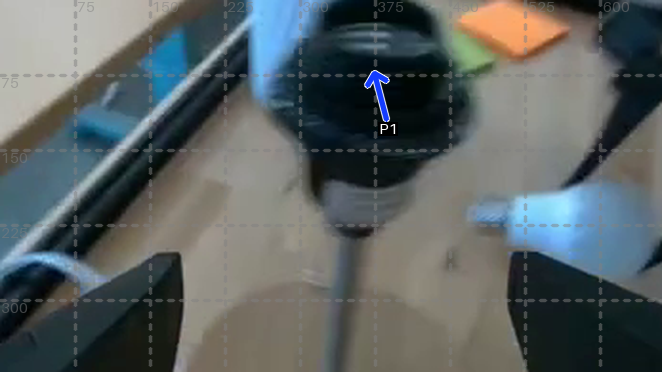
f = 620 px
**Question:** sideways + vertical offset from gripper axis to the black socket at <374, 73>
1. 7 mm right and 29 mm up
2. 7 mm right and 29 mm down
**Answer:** 1

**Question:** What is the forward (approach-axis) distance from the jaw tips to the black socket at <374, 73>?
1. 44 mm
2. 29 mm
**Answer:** 1

